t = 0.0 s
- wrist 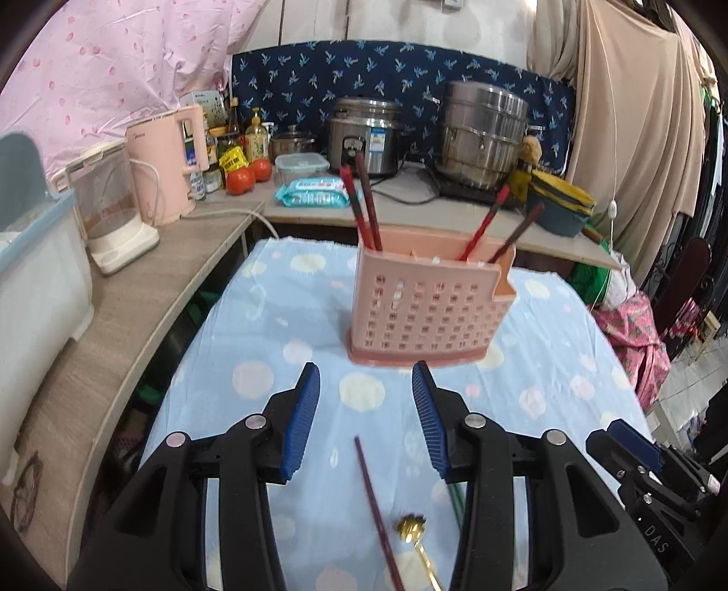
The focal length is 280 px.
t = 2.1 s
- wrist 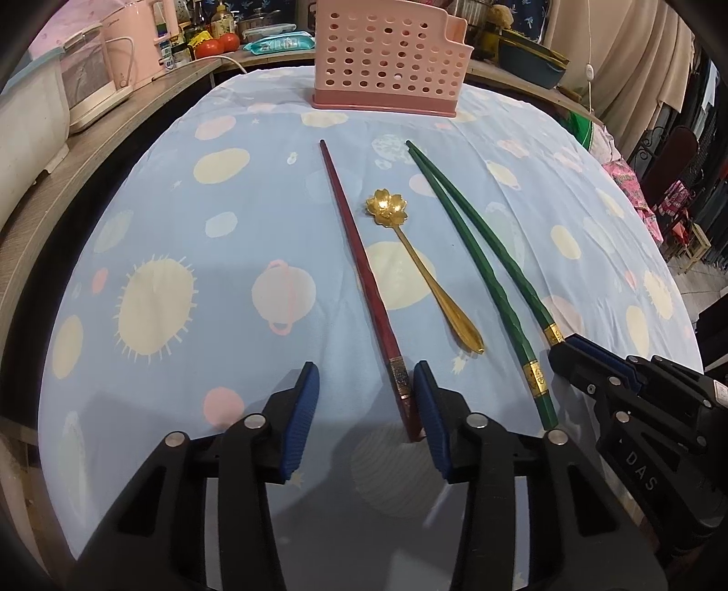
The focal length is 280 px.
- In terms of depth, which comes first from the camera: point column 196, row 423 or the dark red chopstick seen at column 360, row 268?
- Point column 196, row 423
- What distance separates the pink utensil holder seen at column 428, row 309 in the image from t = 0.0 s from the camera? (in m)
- ~0.276m
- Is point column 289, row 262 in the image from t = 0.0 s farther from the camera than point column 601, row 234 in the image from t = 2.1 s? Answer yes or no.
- Yes
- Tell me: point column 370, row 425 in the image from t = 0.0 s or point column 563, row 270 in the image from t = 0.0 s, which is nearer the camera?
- Point column 370, row 425 in the image from t = 0.0 s
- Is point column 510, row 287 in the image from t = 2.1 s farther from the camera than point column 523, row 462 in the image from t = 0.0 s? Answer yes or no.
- Yes
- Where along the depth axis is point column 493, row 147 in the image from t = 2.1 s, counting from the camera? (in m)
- ~0.255m
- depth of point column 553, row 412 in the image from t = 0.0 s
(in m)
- ~0.275m
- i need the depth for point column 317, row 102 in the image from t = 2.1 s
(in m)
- ~0.267m
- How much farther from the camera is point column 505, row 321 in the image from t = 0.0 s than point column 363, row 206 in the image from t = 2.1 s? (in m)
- 0.222m
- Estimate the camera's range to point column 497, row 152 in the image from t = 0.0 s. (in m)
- ~0.653m
